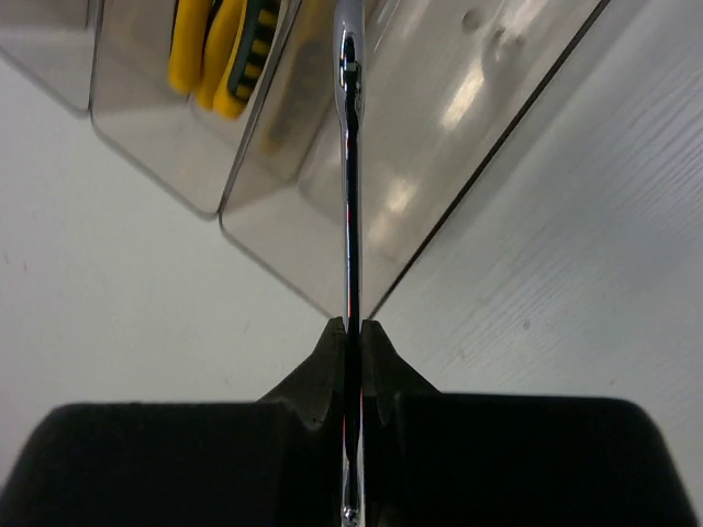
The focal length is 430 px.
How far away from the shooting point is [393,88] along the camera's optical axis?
18.9 centimetres

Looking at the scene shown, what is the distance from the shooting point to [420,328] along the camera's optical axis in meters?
0.23

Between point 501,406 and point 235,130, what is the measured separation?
0.23 m

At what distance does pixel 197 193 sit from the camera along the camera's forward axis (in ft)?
0.87

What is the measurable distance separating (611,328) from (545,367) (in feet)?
0.12

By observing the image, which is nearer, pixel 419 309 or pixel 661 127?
pixel 661 127

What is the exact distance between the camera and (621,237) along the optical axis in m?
0.17

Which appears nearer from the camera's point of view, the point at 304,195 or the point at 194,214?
the point at 304,195

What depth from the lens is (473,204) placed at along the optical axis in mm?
194

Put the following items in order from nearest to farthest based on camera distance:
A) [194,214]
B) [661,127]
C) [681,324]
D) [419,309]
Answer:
[661,127]
[681,324]
[419,309]
[194,214]

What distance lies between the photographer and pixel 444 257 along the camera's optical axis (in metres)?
0.21

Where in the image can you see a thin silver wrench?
(350, 165)

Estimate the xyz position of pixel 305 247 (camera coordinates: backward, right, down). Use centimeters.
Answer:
(-24.4, -2.9, -1.1)

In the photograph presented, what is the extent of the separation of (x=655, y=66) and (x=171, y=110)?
23.4cm

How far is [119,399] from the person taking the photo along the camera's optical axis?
1.344 feet

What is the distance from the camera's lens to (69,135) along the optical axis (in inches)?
11.63

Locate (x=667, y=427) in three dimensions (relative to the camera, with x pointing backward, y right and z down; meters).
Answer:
(-0.195, 0.142, 0.074)

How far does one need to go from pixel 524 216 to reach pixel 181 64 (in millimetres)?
167
